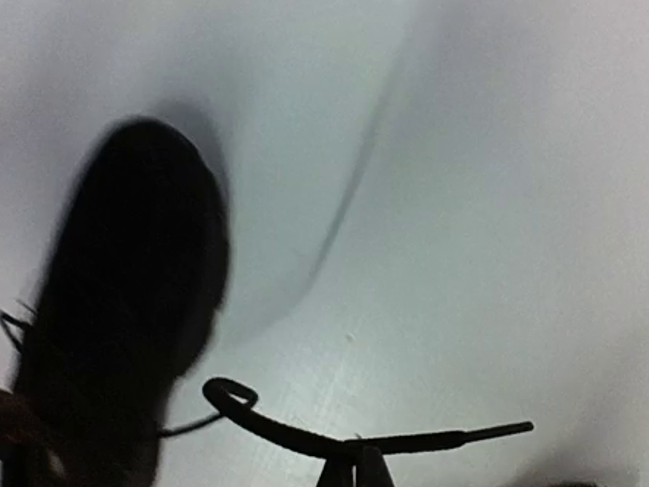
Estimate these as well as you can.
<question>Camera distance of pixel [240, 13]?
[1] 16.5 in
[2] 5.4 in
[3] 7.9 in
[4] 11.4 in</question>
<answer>4</answer>
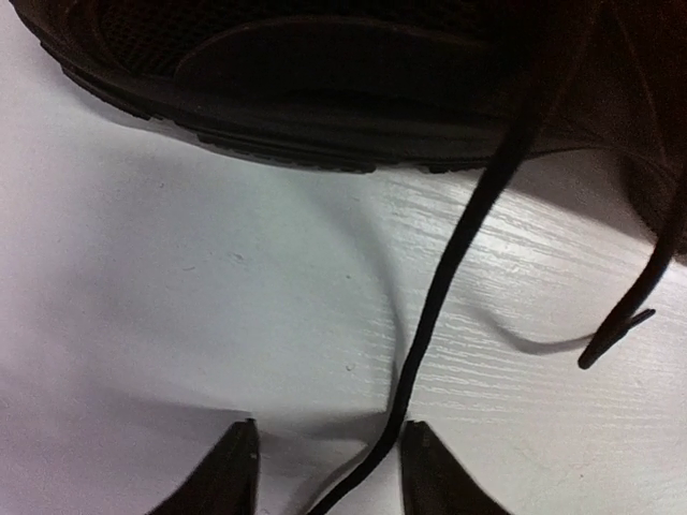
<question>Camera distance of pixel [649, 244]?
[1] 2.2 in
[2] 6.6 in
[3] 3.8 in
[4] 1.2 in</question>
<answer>3</answer>
